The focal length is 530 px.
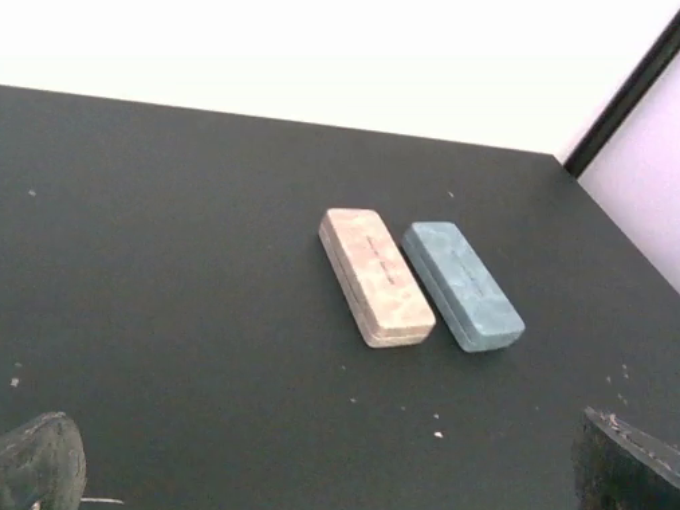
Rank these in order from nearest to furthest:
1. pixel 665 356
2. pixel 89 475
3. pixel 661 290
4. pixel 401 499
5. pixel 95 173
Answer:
pixel 89 475 < pixel 401 499 < pixel 95 173 < pixel 665 356 < pixel 661 290

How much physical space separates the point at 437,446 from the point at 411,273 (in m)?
0.17

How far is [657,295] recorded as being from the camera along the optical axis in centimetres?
73.4

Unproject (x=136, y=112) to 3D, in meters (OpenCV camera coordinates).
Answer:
(-0.248, -0.174, 0.634)

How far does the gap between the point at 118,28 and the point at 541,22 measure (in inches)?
22.49

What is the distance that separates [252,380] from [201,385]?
4.1 centimetres

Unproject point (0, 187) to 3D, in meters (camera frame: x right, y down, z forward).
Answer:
(-0.318, -0.064, 0.481)

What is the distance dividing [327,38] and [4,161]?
1.338ft

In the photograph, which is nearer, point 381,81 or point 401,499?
point 401,499

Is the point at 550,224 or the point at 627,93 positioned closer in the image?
the point at 550,224

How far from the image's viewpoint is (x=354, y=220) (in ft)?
1.86

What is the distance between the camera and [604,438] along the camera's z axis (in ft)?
0.28

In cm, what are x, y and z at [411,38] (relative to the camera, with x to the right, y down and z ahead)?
(9.6, -29.5, 71.9)

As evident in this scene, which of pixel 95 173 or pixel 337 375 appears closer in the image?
pixel 337 375

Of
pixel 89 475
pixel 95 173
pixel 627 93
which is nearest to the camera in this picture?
pixel 89 475

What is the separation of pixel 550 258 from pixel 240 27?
498mm

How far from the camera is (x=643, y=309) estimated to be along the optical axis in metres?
0.70

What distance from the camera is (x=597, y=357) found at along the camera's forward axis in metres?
0.60

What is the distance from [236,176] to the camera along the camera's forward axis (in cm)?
61.1

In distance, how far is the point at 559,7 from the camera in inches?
29.47

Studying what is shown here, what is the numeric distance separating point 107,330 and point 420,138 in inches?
22.65

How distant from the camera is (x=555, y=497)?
1.466 ft

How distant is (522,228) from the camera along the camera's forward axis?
74.1 cm
